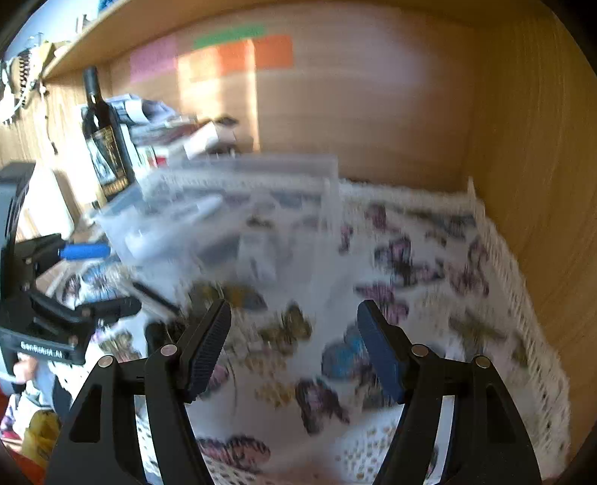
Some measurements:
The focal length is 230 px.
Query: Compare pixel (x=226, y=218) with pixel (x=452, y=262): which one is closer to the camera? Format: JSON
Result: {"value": "pixel (x=452, y=262)"}
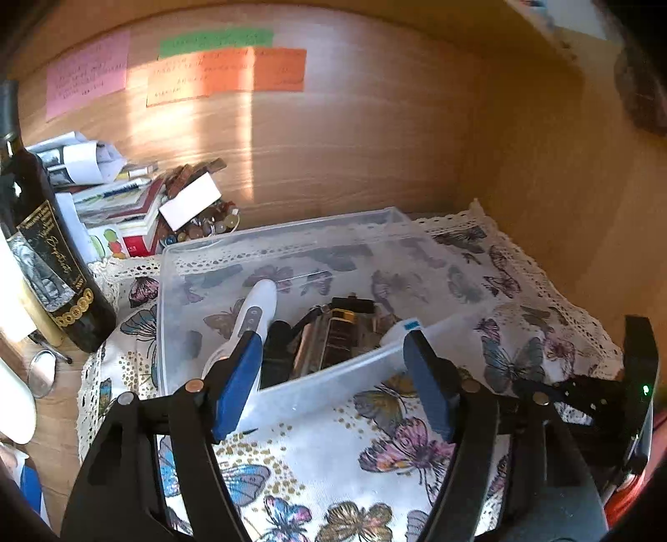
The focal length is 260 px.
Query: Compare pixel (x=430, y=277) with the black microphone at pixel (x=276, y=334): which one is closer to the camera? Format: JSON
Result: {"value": "black microphone at pixel (x=276, y=334)"}
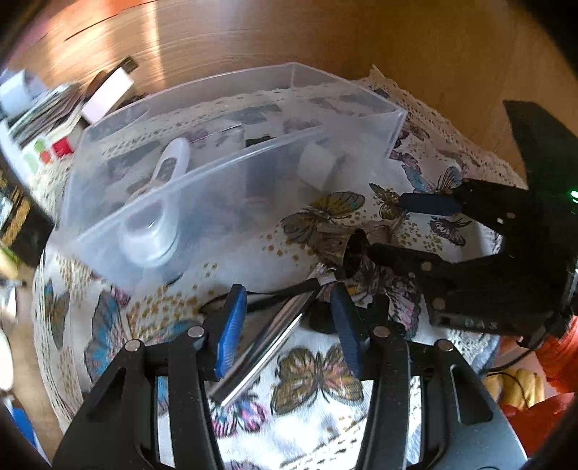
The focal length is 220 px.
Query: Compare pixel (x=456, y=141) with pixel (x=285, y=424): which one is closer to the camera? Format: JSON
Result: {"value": "pixel (x=285, y=424)"}
